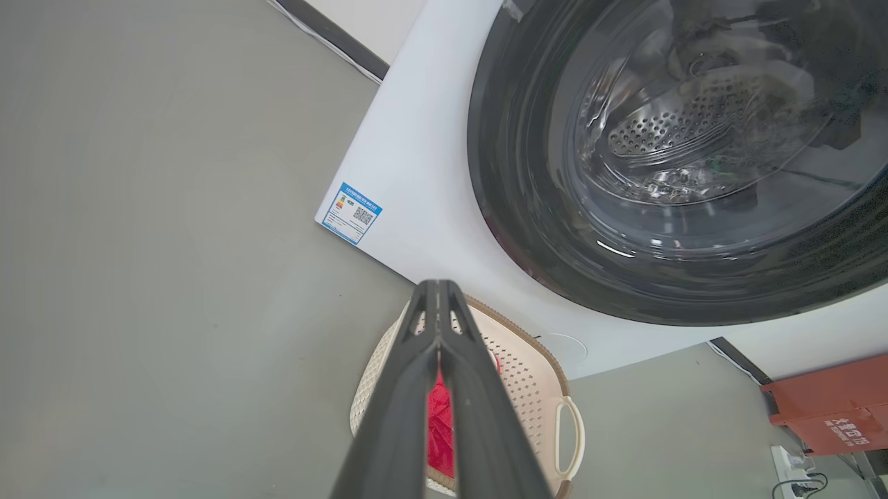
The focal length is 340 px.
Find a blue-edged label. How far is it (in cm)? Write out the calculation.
Position in the image: (352, 212)
Edge pixels: (332, 202), (368, 227)
Apparent size = sqrt((368 - 332)**2 + (227 - 202)**2) = 44 px
Actual size ~ 6.6 cm
Distance from the camera = focal length * actual size / apparent size = 340 * 6.6 / 44 = 51.0 cm
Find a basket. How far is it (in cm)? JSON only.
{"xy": [531, 375], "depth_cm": 53.2}
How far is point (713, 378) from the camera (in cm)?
103.4
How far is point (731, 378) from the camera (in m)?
1.097
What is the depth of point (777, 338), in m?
1.073
